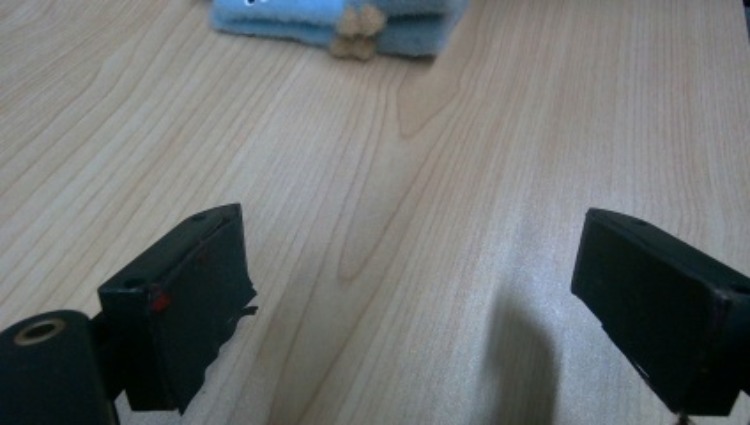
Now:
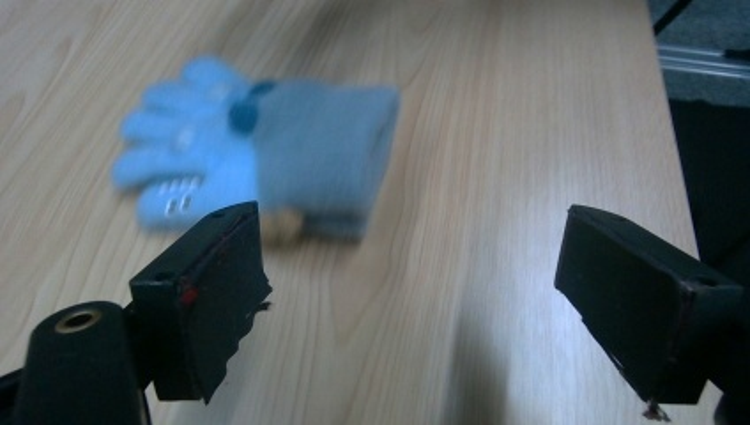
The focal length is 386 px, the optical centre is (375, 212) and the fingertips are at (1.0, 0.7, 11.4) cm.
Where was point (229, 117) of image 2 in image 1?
out of view
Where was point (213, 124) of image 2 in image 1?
out of view
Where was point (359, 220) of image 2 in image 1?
[443, 20]
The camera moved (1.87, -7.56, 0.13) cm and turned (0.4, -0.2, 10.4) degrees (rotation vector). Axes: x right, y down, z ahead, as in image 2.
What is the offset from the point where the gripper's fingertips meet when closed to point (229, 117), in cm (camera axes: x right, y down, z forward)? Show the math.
In image 1: out of view, so can't triangulate
Depth ≈ 17.2 cm
Right of the camera = (x - centre x) × depth / focal length = (229 - 375) × 17.2 / 386 = -6.5 cm
Down from the camera = (y - centre y) × depth / focal length = (117 - 212) × 17.2 / 386 = -4.2 cm
From the fingertips = (right, down, depth) - fingertips = (-6.5, -4.2, 17.2) - (1.0, 0.7, 11.4) = (-7.5, -4.9, 5.8) cm
If I closed now, would that point be between the fingertips? no
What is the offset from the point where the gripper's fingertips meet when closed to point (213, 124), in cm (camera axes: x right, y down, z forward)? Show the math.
In image 1: out of view, so can't triangulate
Depth ≈ 17.8 cm
Right of the camera = (x - centre x) × depth / focal length = (213 - 375) × 17.8 / 386 = -7.5 cm
Down from the camera = (y - centre y) × depth / focal length = (124 - 212) × 17.8 / 386 = -4.1 cm
From the fingertips = (right, down, depth) - fingertips = (-7.5, -4.1, 17.8) - (1.0, 0.7, 11.4) = (-8.5, -4.8, 6.4) cm
If I closed now, would that point be between the fingertips? no
